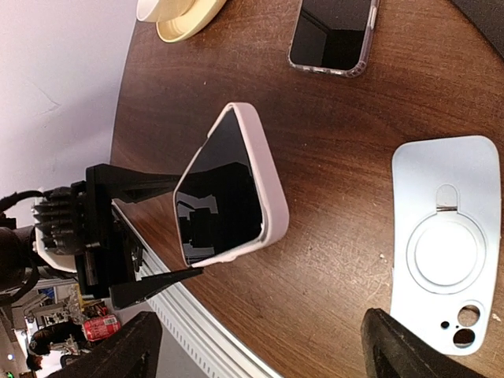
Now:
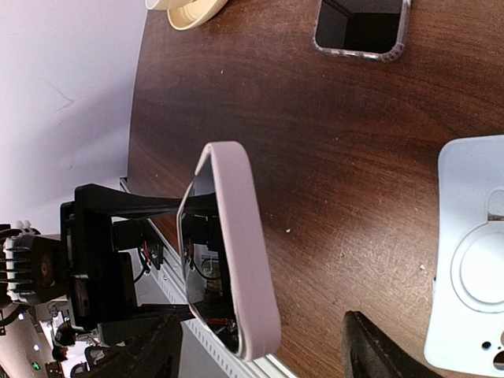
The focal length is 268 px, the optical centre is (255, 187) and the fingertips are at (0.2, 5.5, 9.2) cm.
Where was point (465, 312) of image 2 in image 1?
[423, 294]
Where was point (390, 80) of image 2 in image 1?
[352, 93]
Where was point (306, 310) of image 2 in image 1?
[279, 302]
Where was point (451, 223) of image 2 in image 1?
[405, 213]
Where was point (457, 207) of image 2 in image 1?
[409, 200]
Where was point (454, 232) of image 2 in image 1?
[408, 222]
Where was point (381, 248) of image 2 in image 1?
[345, 240]
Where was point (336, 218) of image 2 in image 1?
[304, 215]
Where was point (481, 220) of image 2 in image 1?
[431, 211]
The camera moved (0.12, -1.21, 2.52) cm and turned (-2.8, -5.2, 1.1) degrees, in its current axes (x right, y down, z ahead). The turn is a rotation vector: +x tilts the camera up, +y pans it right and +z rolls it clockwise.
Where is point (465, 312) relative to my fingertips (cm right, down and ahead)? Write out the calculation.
Match in image 1: (423, 294)
Lens distortion: too large to triangulate
Depth by eye ≈ 11.5 cm
Right of the camera ≈ 12.8 cm
Down from the camera ≈ 7.6 cm
From the fingertips = (right, down, depth) − fingertips = (12.8, 7.6, 11.5) − (0.2, 5.5, 9.2) = (12.6, 2.1, 2.3) cm
Is that point where the fingertips would close? no
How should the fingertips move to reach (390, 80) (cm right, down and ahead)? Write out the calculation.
Match in image 1: (352, 93)
Lens distortion: too large to triangulate
Depth by eye ≈ 15.5 cm
Right of the camera ≈ 9.1 cm
Down from the camera ≈ -7.2 cm
From the fingertips = (right, down, depth) − fingertips = (9.1, -7.2, 15.5) − (0.2, 5.5, 9.2) = (8.9, -12.7, 6.3) cm
Is that point where the fingertips would close? no
